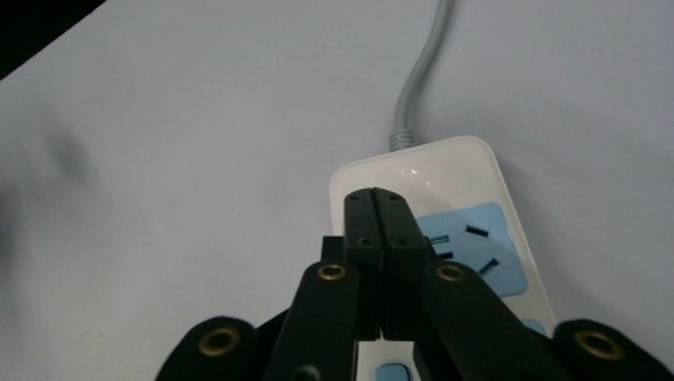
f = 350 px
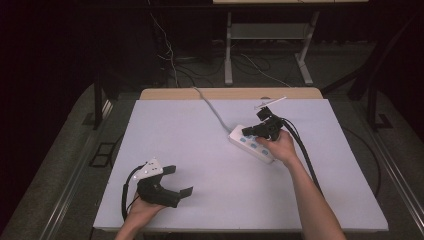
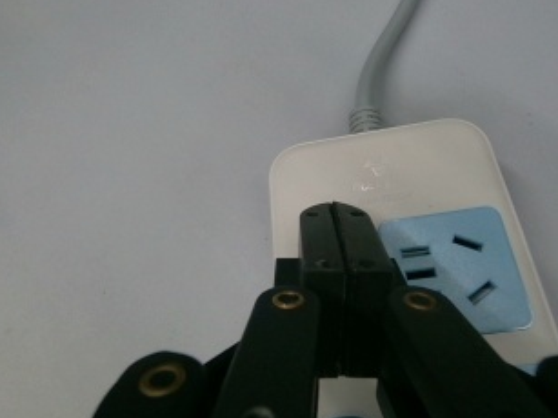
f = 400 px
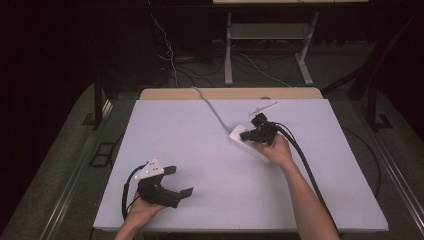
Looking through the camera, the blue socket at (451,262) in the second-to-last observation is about 10.6 centimetres away.
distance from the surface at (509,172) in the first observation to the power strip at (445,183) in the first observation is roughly 4.5 centimetres
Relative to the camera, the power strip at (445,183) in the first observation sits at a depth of 13.9 centimetres.
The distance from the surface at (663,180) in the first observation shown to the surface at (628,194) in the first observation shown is 1.4 centimetres.
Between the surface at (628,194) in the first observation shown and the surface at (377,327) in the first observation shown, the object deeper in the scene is the surface at (628,194) in the first observation shown.
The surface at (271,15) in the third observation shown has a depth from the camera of 20.4 centimetres.
